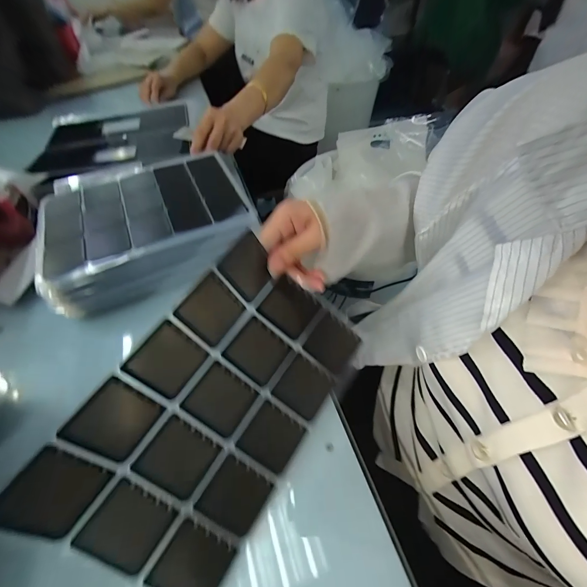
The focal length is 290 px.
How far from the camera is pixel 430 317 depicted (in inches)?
10.86

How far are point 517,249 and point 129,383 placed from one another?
0.935 feet

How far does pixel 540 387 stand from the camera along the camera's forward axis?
20.4 cm

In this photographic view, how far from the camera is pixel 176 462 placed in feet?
0.77

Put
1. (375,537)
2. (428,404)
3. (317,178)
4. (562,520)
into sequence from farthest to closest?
1. (317,178)
2. (375,537)
3. (428,404)
4. (562,520)

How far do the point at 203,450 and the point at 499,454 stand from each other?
236 mm

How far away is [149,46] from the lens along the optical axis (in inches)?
52.38

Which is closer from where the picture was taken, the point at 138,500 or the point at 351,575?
the point at 138,500

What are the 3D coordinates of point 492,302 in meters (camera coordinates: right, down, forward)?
(0.140, 0.006, 0.208)

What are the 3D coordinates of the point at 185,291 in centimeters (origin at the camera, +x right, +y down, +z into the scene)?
(-15.8, -0.4, 43.1)

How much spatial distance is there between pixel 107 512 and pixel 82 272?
0.26 metres

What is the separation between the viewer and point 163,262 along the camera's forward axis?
383 mm

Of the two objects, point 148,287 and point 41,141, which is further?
point 41,141

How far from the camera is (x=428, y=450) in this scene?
1.122 ft

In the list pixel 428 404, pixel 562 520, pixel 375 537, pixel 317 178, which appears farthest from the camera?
pixel 317 178

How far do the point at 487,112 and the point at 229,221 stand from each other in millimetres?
287

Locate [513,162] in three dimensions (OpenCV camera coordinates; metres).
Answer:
(0.163, -0.097, 0.219)

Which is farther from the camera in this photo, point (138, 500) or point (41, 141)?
point (41, 141)

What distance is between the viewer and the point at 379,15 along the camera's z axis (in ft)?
5.44

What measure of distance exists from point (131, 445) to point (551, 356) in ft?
0.99

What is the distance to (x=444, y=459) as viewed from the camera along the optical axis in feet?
1.01

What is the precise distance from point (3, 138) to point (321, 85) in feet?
3.36

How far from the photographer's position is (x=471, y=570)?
0.33m
